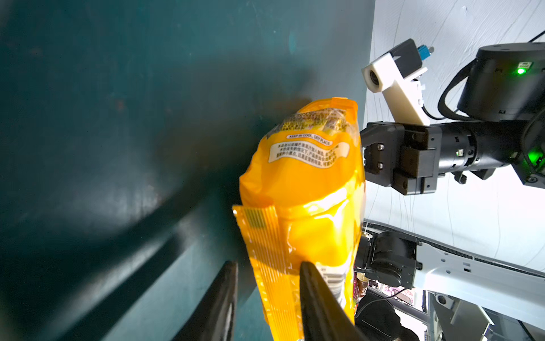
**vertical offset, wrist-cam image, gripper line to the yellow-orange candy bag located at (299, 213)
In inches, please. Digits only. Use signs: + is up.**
1.4

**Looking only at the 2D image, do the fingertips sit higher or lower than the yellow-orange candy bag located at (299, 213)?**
lower

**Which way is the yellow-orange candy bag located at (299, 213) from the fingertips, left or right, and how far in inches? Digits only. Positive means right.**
0.5

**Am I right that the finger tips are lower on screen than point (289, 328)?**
no

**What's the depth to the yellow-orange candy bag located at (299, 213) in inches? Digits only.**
3.2

